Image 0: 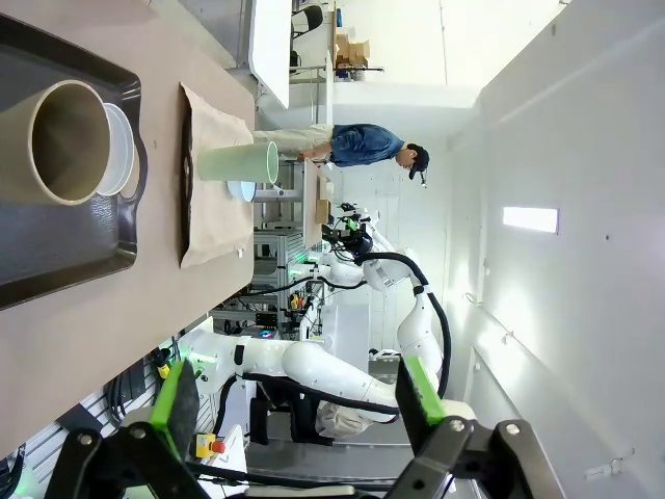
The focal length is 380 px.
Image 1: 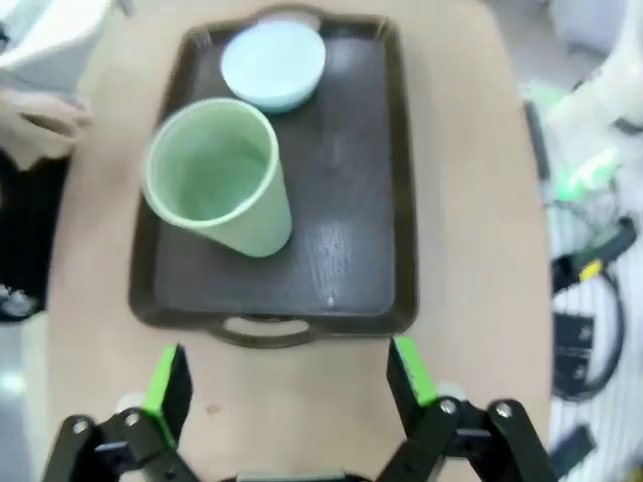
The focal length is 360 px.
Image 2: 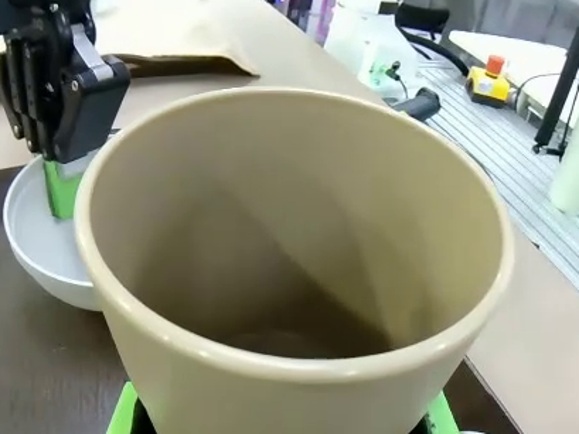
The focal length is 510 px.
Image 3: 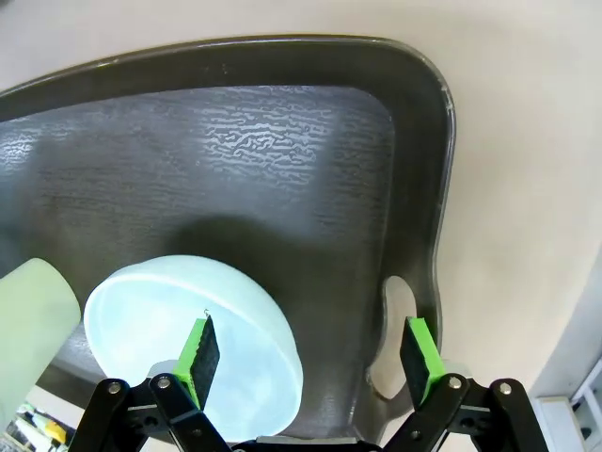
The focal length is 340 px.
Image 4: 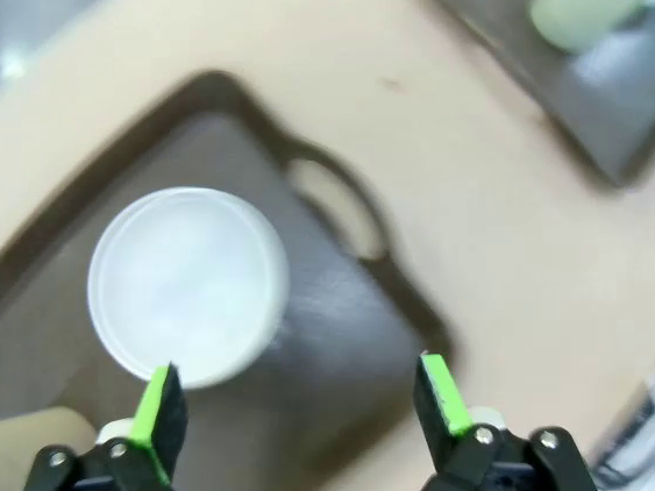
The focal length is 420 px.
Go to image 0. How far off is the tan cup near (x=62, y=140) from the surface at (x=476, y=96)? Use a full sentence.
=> distance from the surface at (x=476, y=96) to the tan cup near (x=62, y=140) is roughly 4.07 metres
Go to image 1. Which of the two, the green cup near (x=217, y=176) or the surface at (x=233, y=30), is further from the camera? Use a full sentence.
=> Comparing the surface at (x=233, y=30) and the green cup near (x=217, y=176), the more distant object is the surface at (x=233, y=30).
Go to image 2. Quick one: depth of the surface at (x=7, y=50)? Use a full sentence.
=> The surface at (x=7, y=50) sits 0.25 metres from the camera.
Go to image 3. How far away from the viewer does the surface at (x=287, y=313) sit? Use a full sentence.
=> The distance from the camera to the surface at (x=287, y=313) comes out to 0.19 metres.
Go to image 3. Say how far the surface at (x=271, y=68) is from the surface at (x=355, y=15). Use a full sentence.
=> The distance separating the surface at (x=271, y=68) and the surface at (x=355, y=15) is roughly 0.04 metres.
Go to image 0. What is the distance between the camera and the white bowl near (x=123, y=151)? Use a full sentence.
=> In camera coordinates, the white bowl near (x=123, y=151) has a depth of 0.43 metres.
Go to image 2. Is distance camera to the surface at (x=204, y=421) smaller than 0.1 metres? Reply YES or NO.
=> YES
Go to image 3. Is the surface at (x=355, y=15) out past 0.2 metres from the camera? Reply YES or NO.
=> NO
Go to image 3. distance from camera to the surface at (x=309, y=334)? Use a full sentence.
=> The range from the camera to the surface at (x=309, y=334) is 0.19 metres.
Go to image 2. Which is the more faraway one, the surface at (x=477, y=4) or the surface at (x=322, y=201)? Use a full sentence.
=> Of the surface at (x=477, y=4) and the surface at (x=322, y=201), the more remote from the camera is the surface at (x=477, y=4).
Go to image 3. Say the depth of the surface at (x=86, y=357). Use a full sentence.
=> The surface at (x=86, y=357) is at a depth of 0.25 metres.
